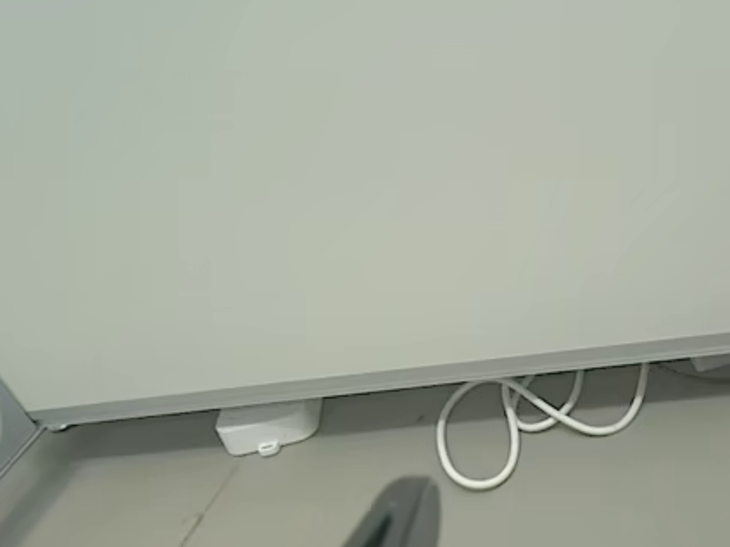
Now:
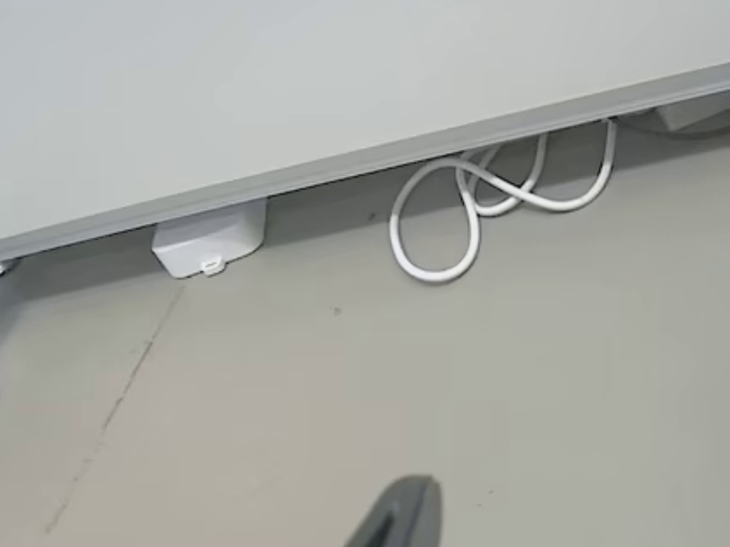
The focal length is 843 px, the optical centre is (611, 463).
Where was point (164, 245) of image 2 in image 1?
[227, 426]
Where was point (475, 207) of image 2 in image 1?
[517, 422]
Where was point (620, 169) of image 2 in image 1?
[650, 403]
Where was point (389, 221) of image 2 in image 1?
[436, 426]
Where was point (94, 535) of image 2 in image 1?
out of view
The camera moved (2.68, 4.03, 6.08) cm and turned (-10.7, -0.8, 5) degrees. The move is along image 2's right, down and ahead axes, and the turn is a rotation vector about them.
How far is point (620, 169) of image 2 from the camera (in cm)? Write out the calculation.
In image 1: (650, 403)
Lens distortion: small
Corrected for the turn = (650, 403) rotated by (10.7, 0.8, -5) degrees = (651, 237)
Parallax in y = 237 - 169 = 68 px
Pixels from centre = 237 - 463 = -226 px
Depth = (focal length * move down - pixels from centre * move ahead) / parallax = (843 * 4.03 - (-226) * 6.08) / 68 = (3397.29 - (-1374.08)) / 68 = 4771.37 / 68 = 70.2 cm
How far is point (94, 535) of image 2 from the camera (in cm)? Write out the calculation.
In image 1: out of view, so can't triangulate
Depth ≈ 59.3 cm
